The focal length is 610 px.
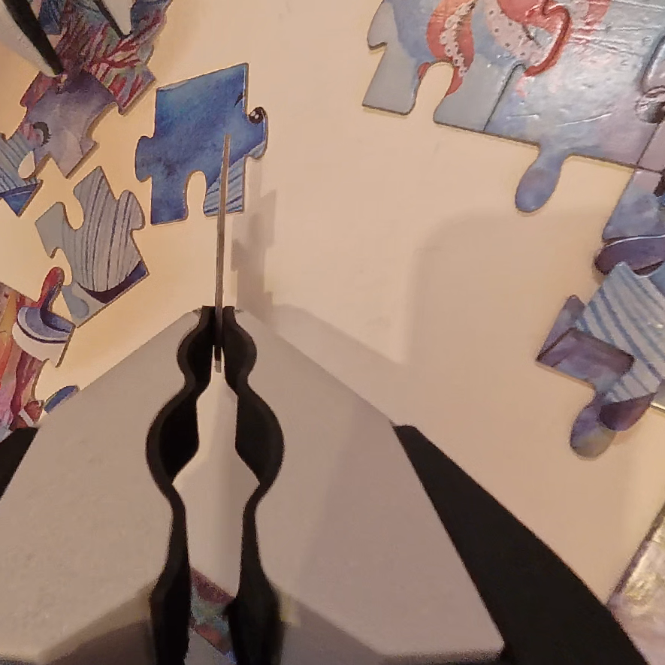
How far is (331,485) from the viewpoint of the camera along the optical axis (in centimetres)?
8.5

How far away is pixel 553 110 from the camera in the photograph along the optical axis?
16.1 centimetres

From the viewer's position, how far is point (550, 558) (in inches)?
3.13

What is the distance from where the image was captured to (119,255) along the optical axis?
0.196 m

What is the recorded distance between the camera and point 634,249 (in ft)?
0.486

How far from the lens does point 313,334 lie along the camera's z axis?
0.171 m

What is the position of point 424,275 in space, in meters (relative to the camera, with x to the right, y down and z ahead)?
(0.021, -0.014, 0.165)

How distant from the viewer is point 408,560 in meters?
0.076

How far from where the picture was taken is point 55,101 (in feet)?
0.702

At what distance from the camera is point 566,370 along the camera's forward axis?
0.151m

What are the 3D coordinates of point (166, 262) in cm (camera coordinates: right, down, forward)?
(-5.5, -2.2, 19.0)

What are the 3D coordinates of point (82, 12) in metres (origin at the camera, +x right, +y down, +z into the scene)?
(-0.092, -0.115, 0.212)
